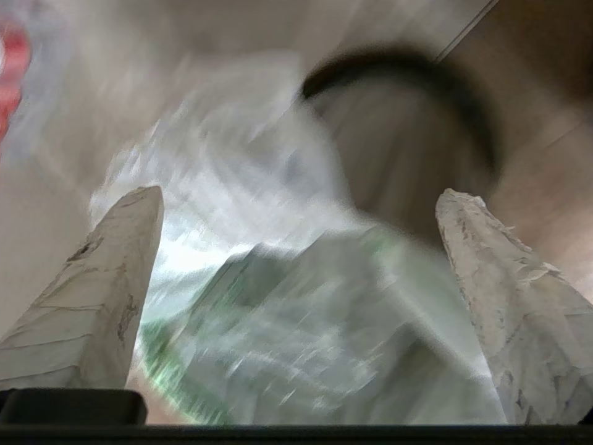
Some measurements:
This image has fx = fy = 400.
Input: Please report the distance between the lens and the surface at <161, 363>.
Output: Estimated at 9.5 in.
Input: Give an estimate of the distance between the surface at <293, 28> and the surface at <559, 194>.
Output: Roughly 12.4 in.
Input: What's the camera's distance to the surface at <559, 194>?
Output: 16.1 in or so.
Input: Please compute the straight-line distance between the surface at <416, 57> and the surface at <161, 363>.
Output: roughly 13.8 in
